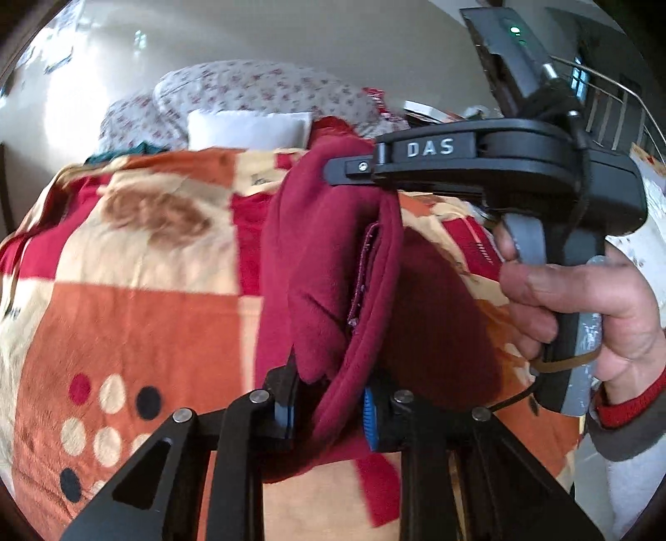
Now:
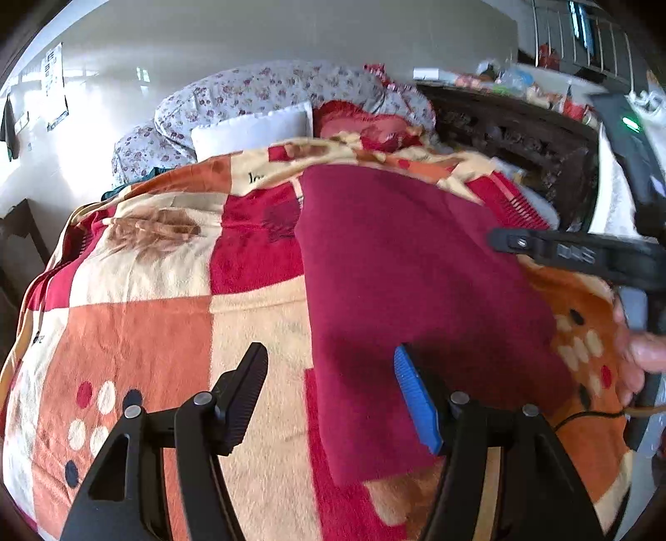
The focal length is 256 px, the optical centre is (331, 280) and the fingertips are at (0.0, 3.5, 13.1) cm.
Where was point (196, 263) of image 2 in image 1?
[222, 260]
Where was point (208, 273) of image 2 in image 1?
[237, 272]
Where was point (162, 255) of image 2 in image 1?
[180, 244]
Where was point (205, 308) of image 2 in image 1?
[232, 308]
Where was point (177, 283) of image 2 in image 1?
[201, 278]
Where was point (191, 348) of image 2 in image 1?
[218, 349]
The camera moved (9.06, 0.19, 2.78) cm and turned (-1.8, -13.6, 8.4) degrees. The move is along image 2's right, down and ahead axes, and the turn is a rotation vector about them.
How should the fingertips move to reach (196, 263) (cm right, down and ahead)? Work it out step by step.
Match in image 1: (222, 260)
Lens distortion: too large to triangulate
Estimated depth ≈ 25.3 cm
Right of the camera ≈ -14.8 cm
Down from the camera ≈ -1.8 cm
From the fingertips = (right, down, depth) − fingertips = (-14.8, -1.8, 25.3) − (0.0, 3.5, 13.1) = (-14.8, -5.3, 12.2) cm
Is that point where the fingertips would close? no
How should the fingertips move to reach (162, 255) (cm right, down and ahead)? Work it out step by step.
Match in image 1: (180, 244)
Lens distortion: too large to triangulate
Estimated depth ≈ 26.1 cm
Right of the camera ≈ -20.6 cm
Down from the camera ≈ -3.0 cm
From the fingertips = (right, down, depth) − fingertips = (-20.6, -3.0, 26.1) − (0.0, 3.5, 13.1) = (-20.6, -6.5, 13.0) cm
Is that point where the fingertips would close? no
